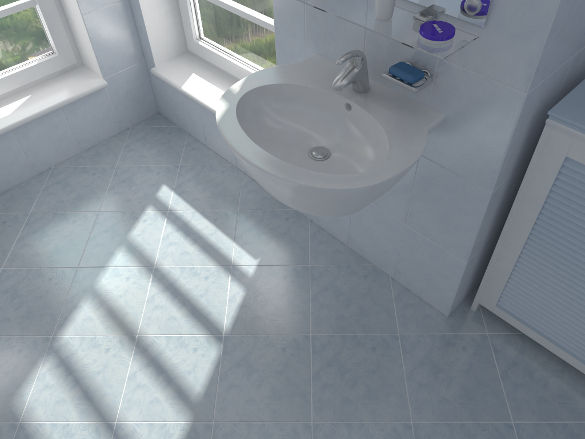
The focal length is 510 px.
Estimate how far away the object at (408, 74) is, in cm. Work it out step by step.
Edge pixels: (392, 65), (420, 80)
True size: about 8.8 cm
Apparent size = sqrt((420 - 392)^2 + (80 - 65)^2) = 32 px
Depth = focal length * true size / apparent size = 510 * 8.8 / 32 = 140.2 cm
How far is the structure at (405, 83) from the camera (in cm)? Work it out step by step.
Edge pixels: (390, 67), (428, 84)
True size: about 11.7 cm
Apparent size = sqrt((428 - 390)^2 + (84 - 67)^2) = 42 px
Depth = focal length * true size / apparent size = 510 * 11.7 / 42 = 142.1 cm
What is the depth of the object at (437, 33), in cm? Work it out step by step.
Edge pixels: (419, 32), (455, 32)
True size: about 8.6 cm
Apparent size = 455 - 419 = 36 px
Depth = focal length * true size / apparent size = 510 * 8.6 / 36 = 121.8 cm
